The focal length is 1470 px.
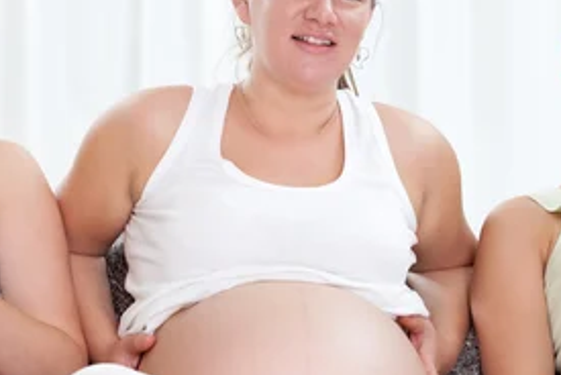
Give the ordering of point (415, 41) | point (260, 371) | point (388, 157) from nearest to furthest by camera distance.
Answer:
point (260, 371) < point (388, 157) < point (415, 41)

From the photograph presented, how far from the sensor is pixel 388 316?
1.89 metres

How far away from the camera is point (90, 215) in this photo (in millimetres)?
1957

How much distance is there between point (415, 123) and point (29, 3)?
1.54 m

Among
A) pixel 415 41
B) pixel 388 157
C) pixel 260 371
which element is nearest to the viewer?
pixel 260 371

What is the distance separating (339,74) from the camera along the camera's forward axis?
199 cm

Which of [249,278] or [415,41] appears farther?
[415,41]

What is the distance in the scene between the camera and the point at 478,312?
2.02m

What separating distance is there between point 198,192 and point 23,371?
33 cm

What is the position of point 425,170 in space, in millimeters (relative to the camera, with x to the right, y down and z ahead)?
(200, -24, 2037)

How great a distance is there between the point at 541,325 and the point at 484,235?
0.56 ft

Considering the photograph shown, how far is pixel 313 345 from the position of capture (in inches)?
67.2

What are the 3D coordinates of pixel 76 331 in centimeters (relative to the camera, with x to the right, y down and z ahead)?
(-26, 18, 186)

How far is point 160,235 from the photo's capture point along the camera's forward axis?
1.90 meters

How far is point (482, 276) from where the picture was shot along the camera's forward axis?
205cm

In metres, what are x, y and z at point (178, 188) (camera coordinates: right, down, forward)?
(-0.13, 0.00, 1.91)

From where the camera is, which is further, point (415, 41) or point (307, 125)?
point (415, 41)

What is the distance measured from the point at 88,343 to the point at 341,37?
523 mm

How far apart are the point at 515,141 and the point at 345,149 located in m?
1.77

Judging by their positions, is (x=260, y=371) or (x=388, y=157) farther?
(x=388, y=157)

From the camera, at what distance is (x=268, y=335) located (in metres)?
1.71

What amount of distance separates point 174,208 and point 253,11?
0.31m

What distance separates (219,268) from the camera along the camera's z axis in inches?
73.3
